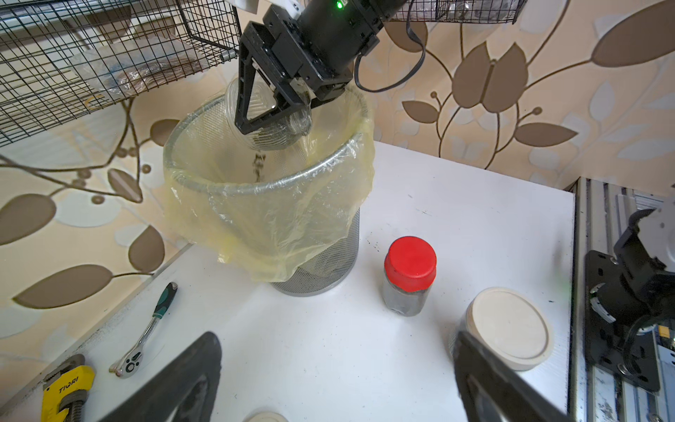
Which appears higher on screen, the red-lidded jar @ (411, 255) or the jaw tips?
In the picture, the red-lidded jar @ (411, 255) appears higher than the jaw tips.

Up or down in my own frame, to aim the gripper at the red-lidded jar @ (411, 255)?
It's down.

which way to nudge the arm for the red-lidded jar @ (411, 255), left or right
Right, no doubt.

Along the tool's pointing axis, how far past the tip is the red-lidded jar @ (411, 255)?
It's 20.0 centimetres.

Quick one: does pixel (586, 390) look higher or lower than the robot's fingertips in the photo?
Pixel (586, 390) is lower in the photo.

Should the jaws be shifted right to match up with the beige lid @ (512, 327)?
yes

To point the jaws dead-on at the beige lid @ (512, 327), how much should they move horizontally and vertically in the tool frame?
Shift 19.2 centimetres right and 13.6 centimetres down.

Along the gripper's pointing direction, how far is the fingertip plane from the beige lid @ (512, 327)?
Around 11.4 centimetres forward.

